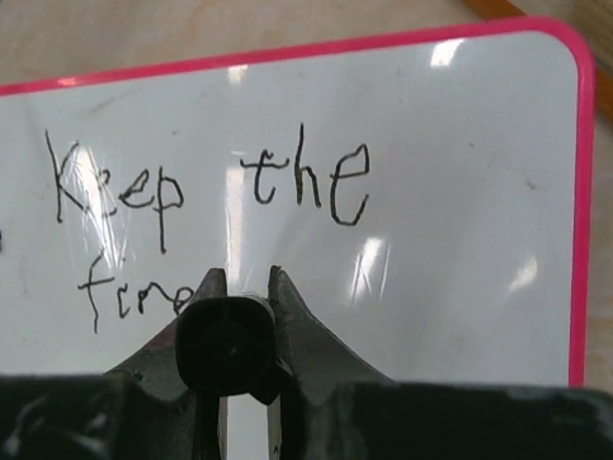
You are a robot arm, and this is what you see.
<question>Before I do anything, I need to know how wide the black-capped marker at (227, 347) is. [millimetres] Roughly is fine. Return JSON.</question>
<answer>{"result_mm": 16}</answer>
<question>which of the board at (468, 195) and the lettering at (161, 205) does the camera see from farther away
Return JSON.</question>
<answer>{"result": "lettering"}</answer>
